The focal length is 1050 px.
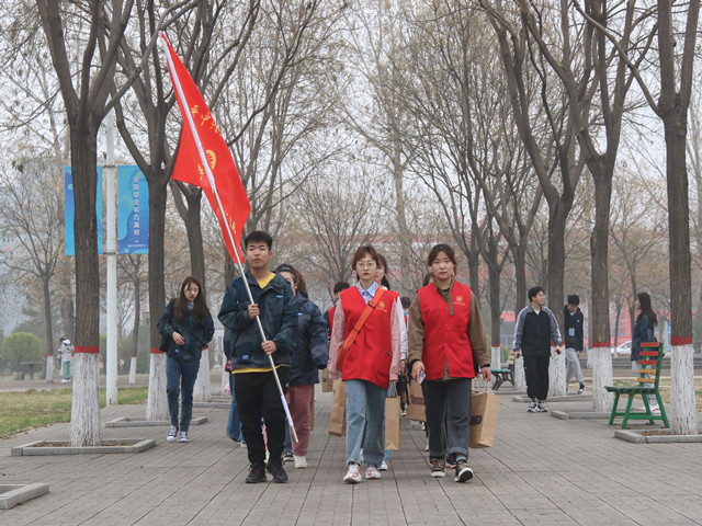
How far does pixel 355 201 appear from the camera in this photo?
37438 mm

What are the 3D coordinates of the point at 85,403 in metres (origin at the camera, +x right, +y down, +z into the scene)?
(-2.99, 1.58, 11.78)

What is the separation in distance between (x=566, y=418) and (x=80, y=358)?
7495 mm

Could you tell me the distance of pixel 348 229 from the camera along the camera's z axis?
38.3 meters

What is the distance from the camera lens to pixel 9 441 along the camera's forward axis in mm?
13875

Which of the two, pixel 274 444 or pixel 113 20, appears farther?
pixel 113 20

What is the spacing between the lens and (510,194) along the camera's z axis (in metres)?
26.2

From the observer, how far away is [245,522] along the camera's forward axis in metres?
7.03

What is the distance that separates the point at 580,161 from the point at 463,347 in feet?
36.0

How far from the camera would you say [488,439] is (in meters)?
9.22

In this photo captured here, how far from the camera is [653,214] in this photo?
4966 centimetres

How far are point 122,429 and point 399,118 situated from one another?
1522 centimetres

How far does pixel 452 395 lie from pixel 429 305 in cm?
81

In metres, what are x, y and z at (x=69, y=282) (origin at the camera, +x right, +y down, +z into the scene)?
(-12.26, 0.84, 45.72)

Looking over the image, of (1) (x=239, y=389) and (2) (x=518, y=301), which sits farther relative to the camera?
(2) (x=518, y=301)

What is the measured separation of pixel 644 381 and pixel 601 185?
3363mm

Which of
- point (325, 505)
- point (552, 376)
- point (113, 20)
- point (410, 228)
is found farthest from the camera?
point (410, 228)

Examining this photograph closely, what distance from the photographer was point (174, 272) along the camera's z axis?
4841 cm

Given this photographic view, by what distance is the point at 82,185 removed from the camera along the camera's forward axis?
39.8ft

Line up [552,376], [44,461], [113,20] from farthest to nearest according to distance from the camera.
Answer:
[552,376], [113,20], [44,461]

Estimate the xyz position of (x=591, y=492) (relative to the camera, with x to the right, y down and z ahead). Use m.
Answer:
(1.86, 1.78, 8.11)

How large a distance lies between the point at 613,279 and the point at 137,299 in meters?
28.0
